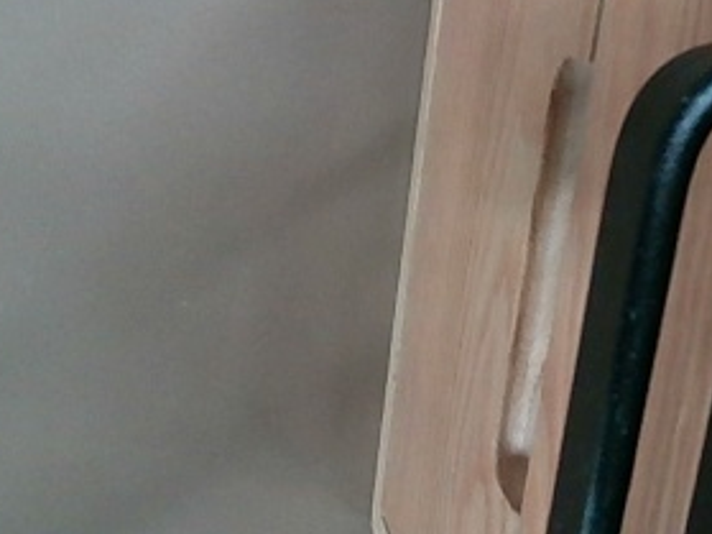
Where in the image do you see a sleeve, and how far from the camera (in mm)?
sleeve not found
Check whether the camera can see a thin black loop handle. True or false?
true
